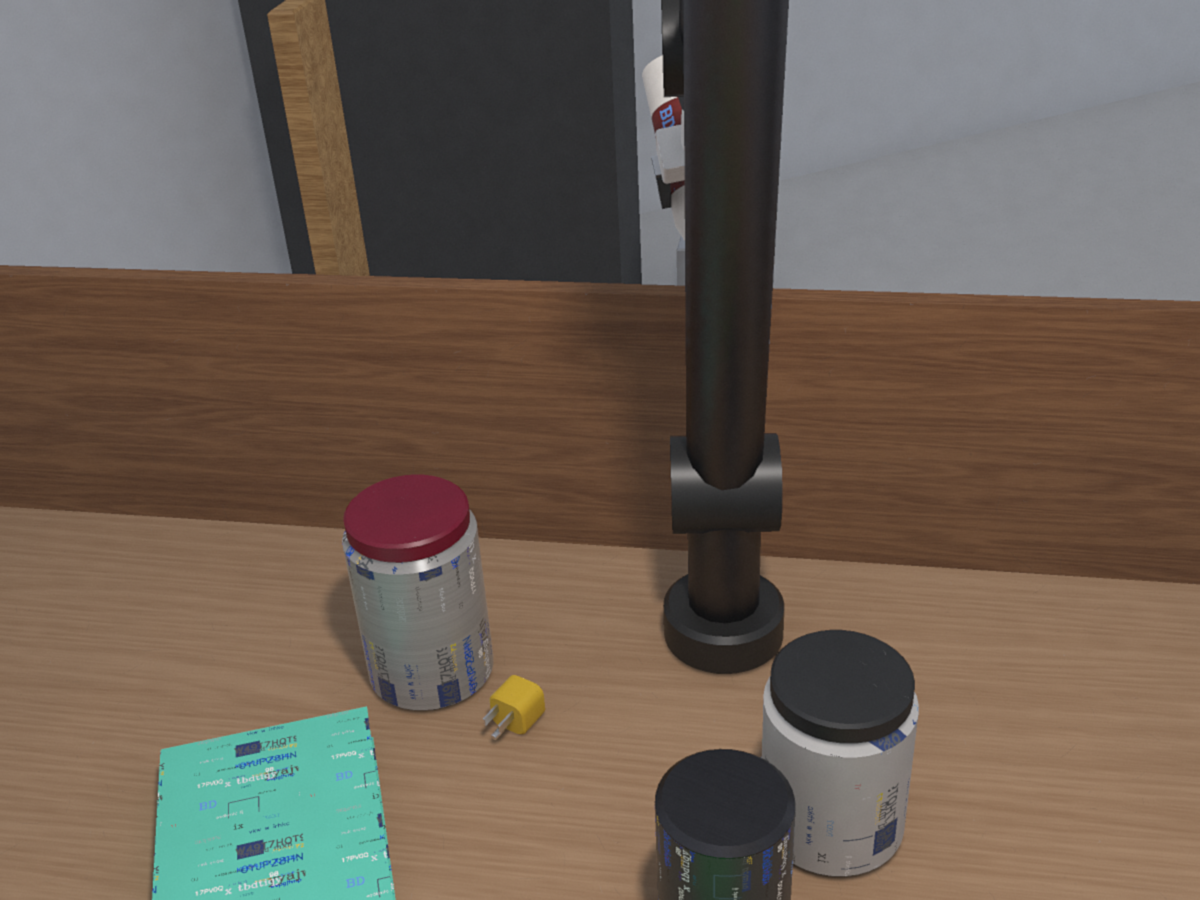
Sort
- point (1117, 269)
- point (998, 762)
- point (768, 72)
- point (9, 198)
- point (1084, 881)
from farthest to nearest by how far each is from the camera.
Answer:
1. point (1117, 269)
2. point (9, 198)
3. point (998, 762)
4. point (1084, 881)
5. point (768, 72)

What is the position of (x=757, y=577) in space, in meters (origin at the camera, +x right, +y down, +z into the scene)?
(0.110, 0.089, 0.893)

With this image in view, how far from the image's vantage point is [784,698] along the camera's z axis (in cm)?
70.7

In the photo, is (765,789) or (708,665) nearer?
(765,789)

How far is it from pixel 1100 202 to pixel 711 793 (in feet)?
11.136

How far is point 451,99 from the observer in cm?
272.9

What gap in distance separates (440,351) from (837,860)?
603 mm

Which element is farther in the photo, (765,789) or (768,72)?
(765,789)

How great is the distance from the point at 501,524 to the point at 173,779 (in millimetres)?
502

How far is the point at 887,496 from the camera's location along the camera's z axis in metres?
1.164

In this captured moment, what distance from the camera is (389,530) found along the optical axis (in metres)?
0.822

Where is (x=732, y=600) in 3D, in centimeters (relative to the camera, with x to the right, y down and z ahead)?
(9.2, 10.5, 88.6)

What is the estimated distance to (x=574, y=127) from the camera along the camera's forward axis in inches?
106.97

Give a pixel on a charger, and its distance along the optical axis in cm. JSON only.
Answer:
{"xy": [515, 706], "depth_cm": 84.9}

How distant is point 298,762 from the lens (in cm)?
81.4

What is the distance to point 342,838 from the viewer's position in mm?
761

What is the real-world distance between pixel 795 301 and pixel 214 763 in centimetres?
58.5

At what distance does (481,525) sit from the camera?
4.146 feet
